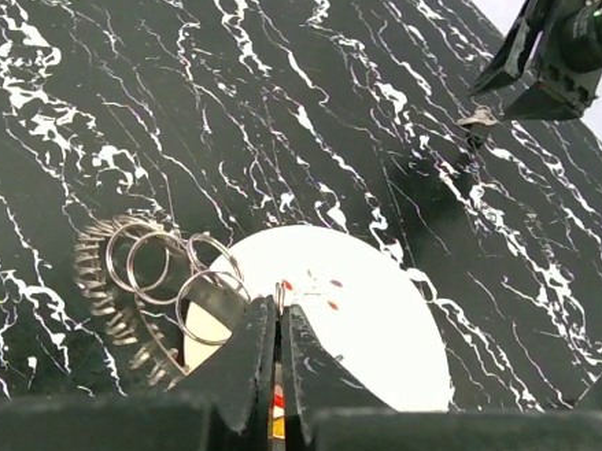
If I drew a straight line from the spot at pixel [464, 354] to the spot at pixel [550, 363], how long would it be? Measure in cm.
Approx. 9.3 centimeters.
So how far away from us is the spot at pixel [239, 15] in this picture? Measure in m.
Approx. 0.569 meters.
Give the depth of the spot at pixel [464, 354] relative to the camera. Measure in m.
Approx. 0.454 meters.
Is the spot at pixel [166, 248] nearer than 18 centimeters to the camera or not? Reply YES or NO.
NO.
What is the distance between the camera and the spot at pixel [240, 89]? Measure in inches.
Approx. 20.2 inches.
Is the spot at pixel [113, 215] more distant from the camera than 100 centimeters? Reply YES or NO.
NO.
